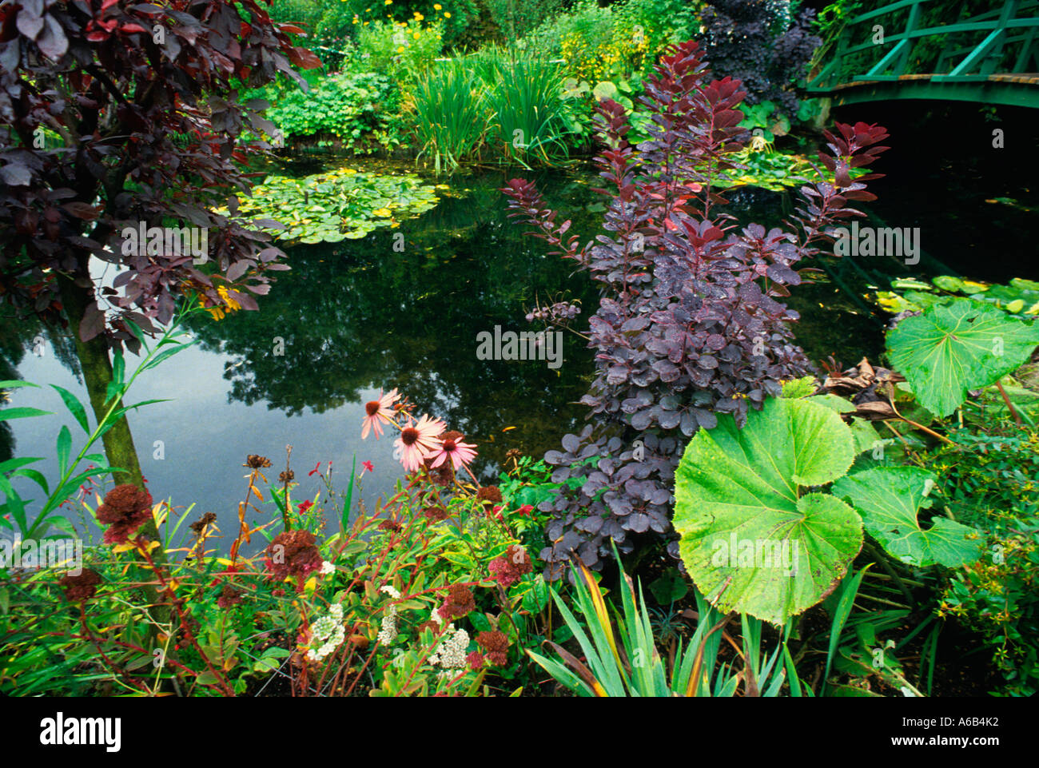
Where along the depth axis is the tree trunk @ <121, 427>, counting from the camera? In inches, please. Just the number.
68.2
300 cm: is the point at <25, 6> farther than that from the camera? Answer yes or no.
No
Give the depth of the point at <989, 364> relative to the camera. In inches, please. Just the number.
75.0
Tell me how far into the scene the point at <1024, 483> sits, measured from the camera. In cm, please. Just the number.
174.1
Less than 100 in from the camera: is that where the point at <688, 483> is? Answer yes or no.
Yes
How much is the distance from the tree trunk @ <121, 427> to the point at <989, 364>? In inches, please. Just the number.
93.2
